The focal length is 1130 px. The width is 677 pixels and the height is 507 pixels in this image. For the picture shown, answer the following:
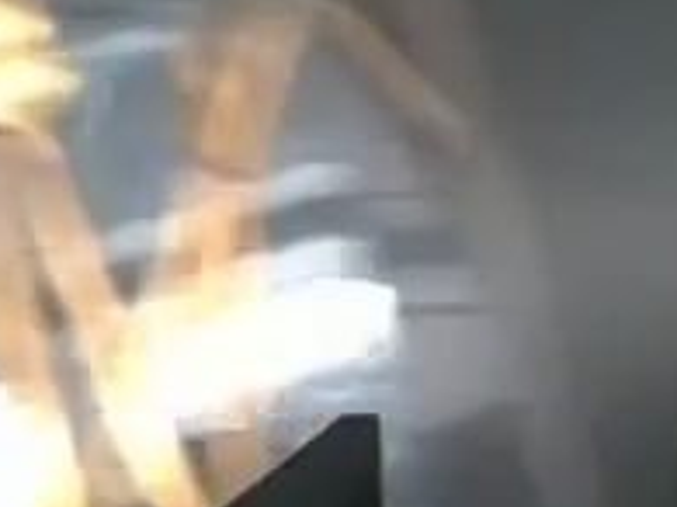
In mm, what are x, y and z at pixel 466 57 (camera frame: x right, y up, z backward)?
(33, 50, -286)

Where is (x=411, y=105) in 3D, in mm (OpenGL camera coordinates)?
(19, 37, -282)

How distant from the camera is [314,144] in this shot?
10.91 inches

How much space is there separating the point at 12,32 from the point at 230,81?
5.2 centimetres

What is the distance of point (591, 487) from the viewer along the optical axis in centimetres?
26.7

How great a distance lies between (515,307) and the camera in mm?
274

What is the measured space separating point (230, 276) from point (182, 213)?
19 mm

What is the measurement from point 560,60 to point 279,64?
0.237ft

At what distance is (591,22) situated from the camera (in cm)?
29.1

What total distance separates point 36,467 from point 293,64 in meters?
0.112

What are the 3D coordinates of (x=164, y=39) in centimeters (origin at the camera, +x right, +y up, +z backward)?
(-4.1, 5.1, -27.7)

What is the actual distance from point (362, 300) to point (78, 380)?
0.222 ft

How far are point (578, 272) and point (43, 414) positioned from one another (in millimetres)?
131

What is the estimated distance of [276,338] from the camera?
0.871 feet

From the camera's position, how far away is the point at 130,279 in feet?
0.862

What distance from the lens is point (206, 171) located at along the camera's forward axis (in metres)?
0.272

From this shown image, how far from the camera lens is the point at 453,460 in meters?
0.265

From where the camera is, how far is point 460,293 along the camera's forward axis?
0.897ft
